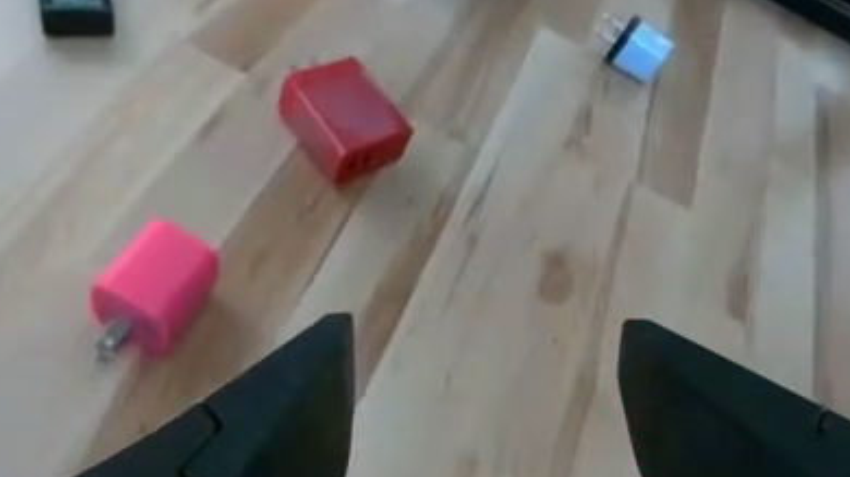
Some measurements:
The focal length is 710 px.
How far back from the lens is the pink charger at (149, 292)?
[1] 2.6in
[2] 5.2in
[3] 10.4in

3

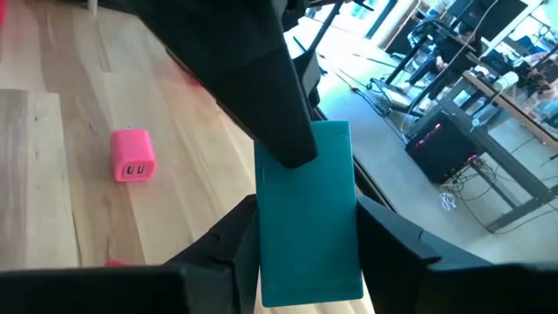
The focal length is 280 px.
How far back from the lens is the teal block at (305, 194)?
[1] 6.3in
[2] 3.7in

2

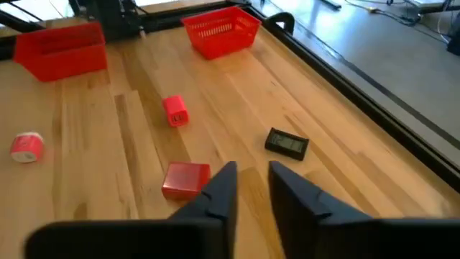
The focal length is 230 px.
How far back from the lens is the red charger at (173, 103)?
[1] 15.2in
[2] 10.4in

1

